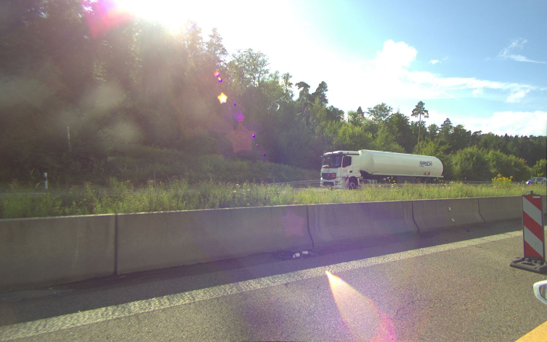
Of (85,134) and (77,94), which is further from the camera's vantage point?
(77,94)

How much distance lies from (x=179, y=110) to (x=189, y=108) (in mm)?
1606

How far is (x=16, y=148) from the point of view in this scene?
2036cm

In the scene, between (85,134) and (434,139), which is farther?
(434,139)

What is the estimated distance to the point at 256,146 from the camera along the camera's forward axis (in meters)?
43.2

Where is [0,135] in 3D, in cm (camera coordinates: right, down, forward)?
(-2041, -268, 2079)

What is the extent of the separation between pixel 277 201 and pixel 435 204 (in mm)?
5145

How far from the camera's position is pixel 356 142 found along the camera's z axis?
110 ft

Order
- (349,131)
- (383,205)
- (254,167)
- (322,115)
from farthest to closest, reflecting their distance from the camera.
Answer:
(322,115), (349,131), (254,167), (383,205)

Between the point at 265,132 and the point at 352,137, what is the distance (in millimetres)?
18769

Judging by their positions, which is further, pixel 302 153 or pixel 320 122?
pixel 320 122

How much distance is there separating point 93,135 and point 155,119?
12.2 m

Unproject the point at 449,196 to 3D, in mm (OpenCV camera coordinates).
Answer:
(5372, 700, 8665)

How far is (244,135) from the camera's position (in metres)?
40.9

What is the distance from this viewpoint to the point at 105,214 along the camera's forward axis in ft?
13.5

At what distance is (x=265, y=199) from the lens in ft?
21.0

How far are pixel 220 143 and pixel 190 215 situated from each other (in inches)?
1457

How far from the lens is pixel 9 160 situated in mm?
19969

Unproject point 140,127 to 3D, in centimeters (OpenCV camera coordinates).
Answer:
(-1598, -516, 3306)

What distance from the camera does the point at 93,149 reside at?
85.2ft

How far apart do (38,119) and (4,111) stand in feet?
6.56

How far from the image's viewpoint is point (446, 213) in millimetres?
8431

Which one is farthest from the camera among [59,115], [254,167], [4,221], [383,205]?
[254,167]
